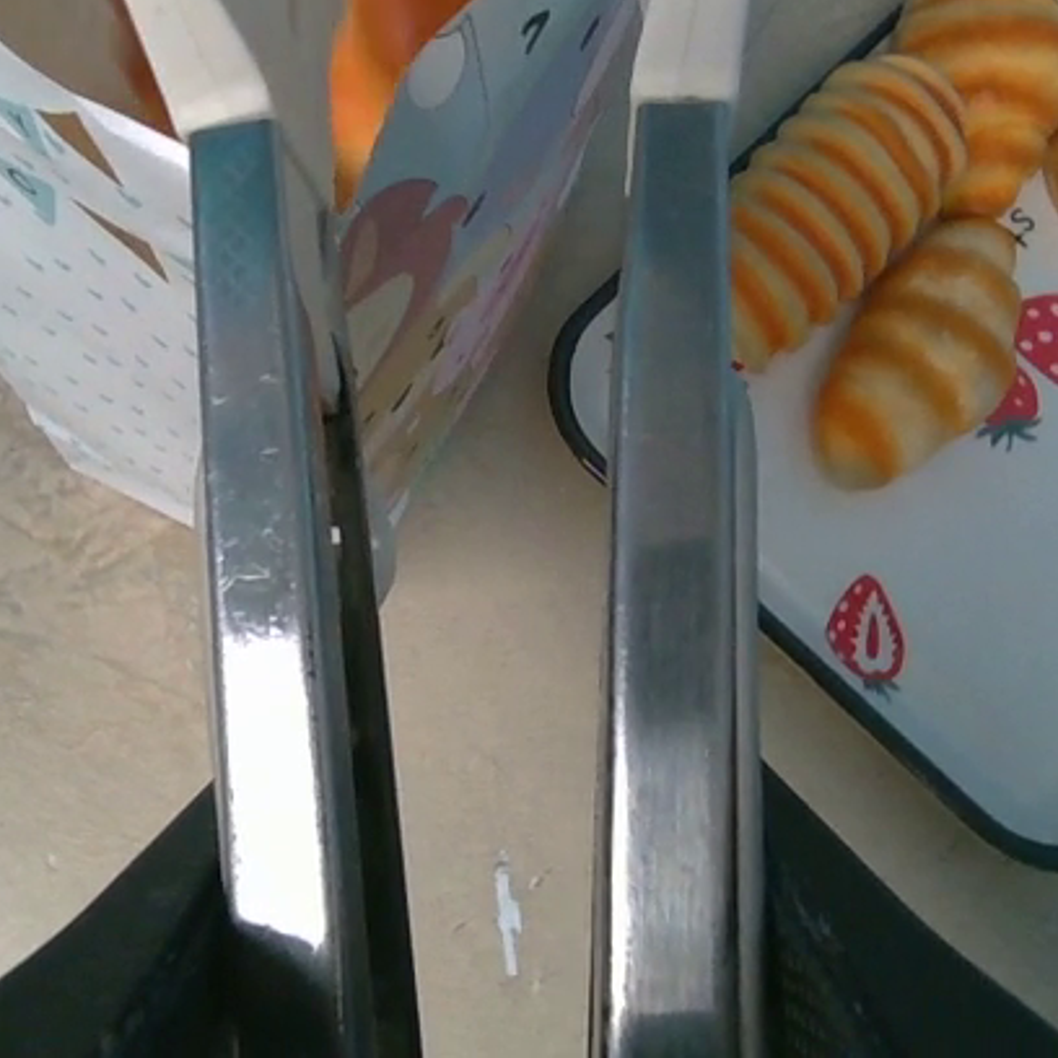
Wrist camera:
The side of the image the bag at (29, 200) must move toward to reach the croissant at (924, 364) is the right.
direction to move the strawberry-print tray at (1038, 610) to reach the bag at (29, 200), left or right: left
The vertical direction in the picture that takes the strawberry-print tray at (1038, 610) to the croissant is up.
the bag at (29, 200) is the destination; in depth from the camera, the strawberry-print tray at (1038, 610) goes closer
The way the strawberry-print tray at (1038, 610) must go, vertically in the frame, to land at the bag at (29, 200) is up.
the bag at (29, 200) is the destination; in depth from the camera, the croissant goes closer
